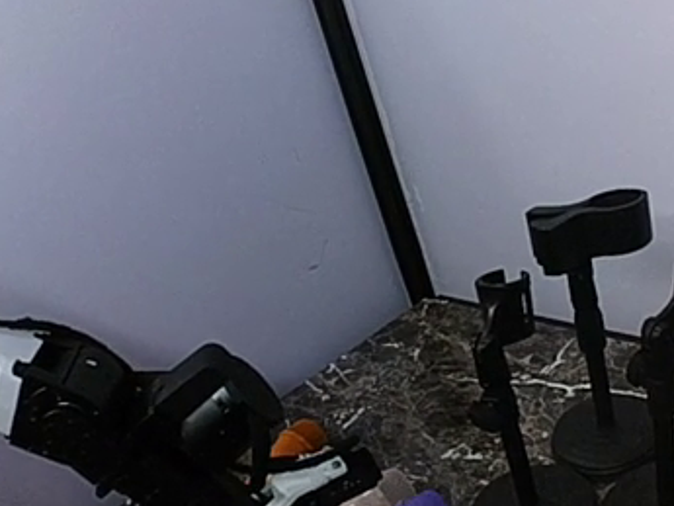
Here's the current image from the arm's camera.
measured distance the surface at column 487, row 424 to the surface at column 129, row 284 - 0.50m
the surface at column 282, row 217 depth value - 0.91m
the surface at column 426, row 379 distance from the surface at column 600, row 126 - 0.36m
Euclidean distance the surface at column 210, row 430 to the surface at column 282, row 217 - 0.52m
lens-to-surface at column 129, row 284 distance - 0.79m
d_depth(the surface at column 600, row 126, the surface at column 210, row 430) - 0.23m
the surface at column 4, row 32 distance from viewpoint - 0.67m
